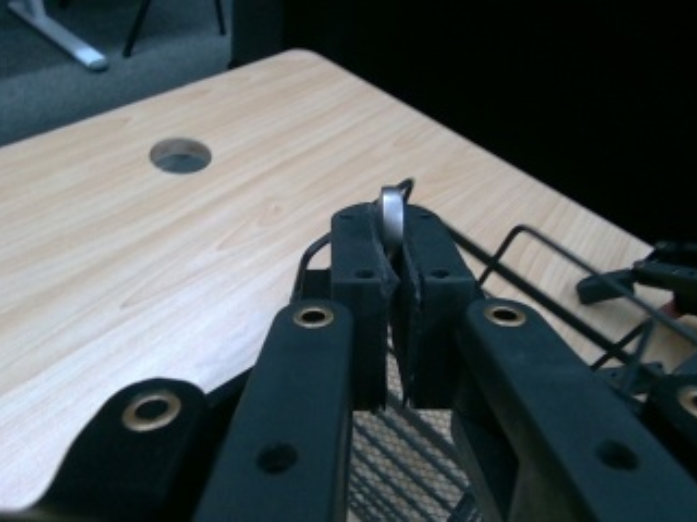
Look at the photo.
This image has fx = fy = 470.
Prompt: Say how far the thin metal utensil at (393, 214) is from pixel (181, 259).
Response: 25.2 centimetres

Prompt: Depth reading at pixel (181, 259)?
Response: 32.3 centimetres

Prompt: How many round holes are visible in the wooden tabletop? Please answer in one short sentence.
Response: There is one round hole visible in the tabletop.

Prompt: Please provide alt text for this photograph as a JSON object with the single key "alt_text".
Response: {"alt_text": "A black robotic gripper holds a thin silver object above a black wire rack on a light wooden table."}

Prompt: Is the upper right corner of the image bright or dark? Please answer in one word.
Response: Dark

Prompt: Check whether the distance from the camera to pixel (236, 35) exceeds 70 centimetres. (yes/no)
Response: yes

